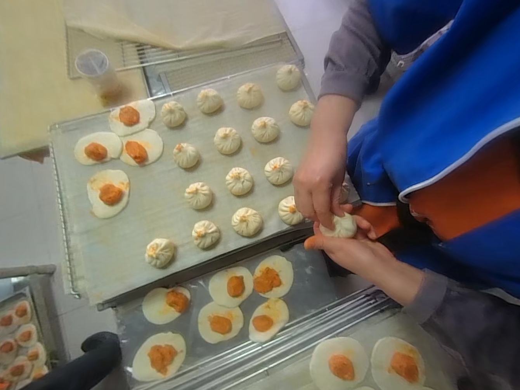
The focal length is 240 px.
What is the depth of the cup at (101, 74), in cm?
60.5
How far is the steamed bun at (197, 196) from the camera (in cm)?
51.2
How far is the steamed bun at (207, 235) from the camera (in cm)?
49.2
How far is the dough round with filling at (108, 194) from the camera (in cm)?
51.9
